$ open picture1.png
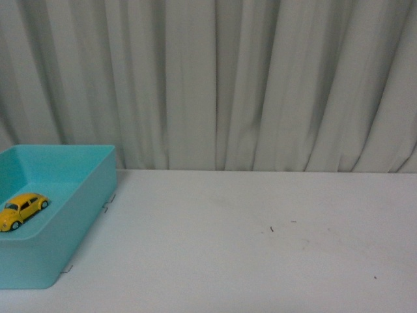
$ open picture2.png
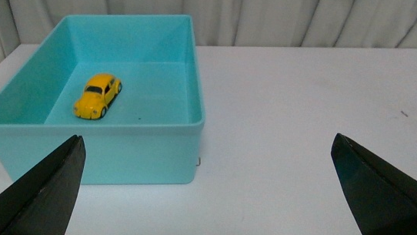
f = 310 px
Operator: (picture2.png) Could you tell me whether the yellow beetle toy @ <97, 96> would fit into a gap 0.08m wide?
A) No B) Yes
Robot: B)
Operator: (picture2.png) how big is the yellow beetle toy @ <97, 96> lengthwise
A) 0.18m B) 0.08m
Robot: B)
